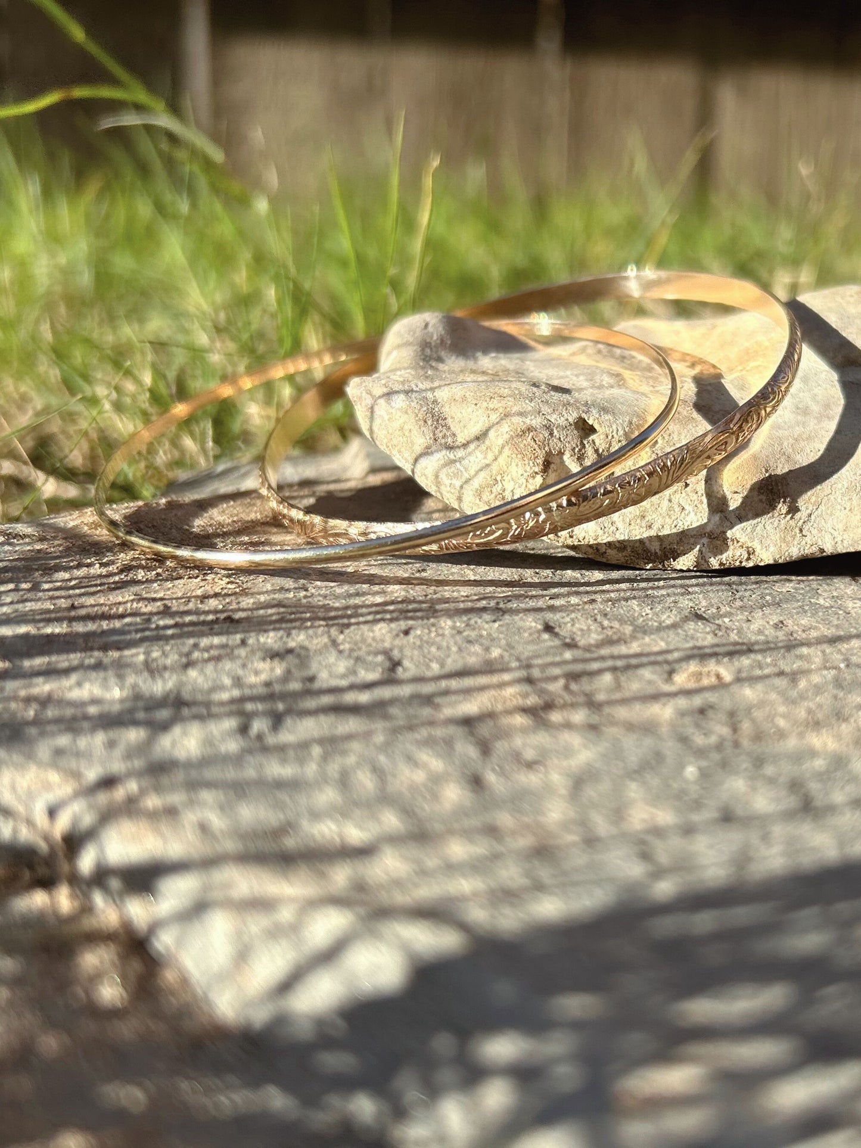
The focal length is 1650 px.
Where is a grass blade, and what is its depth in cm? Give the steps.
Pixel: (347, 239)
Opposite edges: (328, 154), (365, 333)
Span in pixels = sqrt((365 - 328)^2 + (333 - 154)^2) = 183 px
Actual span ≈ 3.2 cm
Distance from the camera = focal length * actual span / span in pixels = 1650 * 3.2 / 183 = 28.9 cm
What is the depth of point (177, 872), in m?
0.175
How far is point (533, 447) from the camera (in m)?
0.229
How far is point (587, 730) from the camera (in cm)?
18.7
